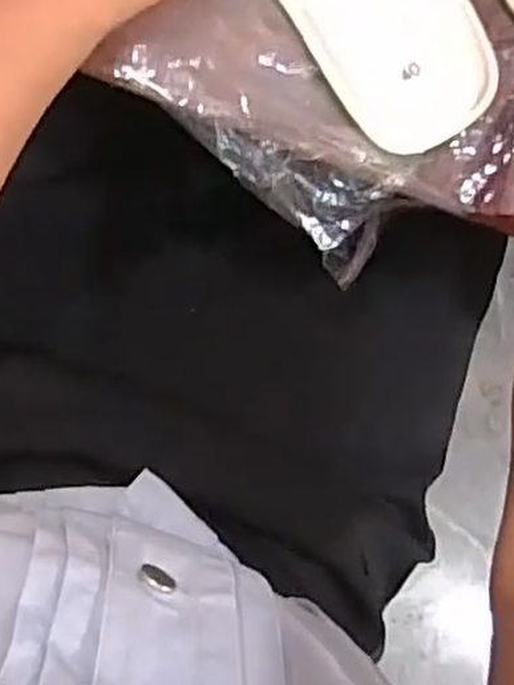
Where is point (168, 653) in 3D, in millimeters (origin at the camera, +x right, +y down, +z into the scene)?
(-30, 104, 262)

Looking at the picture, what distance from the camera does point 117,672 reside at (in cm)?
24.8

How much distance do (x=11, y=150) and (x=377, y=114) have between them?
18.3 centimetres

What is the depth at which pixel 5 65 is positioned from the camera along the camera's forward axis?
0.336 meters

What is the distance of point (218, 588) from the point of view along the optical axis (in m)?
0.295

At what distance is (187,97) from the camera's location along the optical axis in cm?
40.0

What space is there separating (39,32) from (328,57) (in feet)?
0.490

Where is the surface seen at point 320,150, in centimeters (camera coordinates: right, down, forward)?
(2.9, -9.4, 41.7)

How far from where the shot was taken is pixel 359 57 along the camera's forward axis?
1.384 ft

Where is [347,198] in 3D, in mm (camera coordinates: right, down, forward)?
(43, -71, 425)

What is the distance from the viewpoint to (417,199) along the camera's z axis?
43.3 cm

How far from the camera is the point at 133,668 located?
0.252 m

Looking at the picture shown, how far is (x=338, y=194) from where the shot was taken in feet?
1.394

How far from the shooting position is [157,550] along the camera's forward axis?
0.305 metres
